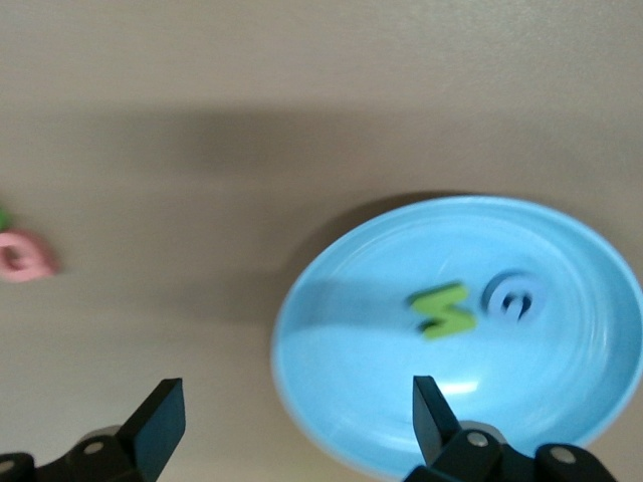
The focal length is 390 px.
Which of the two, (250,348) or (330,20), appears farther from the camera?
(250,348)

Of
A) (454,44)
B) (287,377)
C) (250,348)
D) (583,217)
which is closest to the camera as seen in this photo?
(454,44)

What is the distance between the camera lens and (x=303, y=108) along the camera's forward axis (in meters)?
0.190

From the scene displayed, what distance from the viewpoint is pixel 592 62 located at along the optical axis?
0.172 meters

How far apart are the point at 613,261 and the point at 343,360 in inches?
5.97

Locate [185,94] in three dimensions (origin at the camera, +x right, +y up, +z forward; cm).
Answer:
(-6.9, 7.3, 19.2)

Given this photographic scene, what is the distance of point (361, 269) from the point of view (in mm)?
214

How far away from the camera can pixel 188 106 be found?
194 millimetres

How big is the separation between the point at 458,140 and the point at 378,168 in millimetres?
41

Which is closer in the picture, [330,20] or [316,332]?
[330,20]

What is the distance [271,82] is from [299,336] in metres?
0.137

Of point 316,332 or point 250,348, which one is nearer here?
point 316,332

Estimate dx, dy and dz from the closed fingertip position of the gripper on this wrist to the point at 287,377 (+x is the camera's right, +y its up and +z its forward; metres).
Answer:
(-0.010, -0.020, 0.066)

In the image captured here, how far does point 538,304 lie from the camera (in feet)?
0.687

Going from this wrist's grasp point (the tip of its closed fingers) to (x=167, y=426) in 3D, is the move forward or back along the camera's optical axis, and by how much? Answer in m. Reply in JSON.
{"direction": "back", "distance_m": 0.032}

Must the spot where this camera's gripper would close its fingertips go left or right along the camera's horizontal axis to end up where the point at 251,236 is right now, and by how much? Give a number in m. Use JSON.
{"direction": "left", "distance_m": 0.030}

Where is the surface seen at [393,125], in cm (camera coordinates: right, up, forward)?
(3.4, 5.7, 18.9)

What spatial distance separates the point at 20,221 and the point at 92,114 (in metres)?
0.085

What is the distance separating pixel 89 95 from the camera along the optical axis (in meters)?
0.196

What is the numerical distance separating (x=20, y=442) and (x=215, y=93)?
318 millimetres

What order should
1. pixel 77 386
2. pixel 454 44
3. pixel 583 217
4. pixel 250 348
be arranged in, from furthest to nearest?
pixel 77 386
pixel 250 348
pixel 583 217
pixel 454 44

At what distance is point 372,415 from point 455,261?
0.393 ft

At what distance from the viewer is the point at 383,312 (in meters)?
0.225

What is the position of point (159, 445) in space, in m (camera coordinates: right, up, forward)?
(-0.054, -0.066, 0.126)

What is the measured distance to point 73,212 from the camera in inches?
8.75

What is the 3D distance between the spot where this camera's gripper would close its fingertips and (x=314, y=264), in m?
0.058

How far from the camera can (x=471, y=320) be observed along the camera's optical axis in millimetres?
214
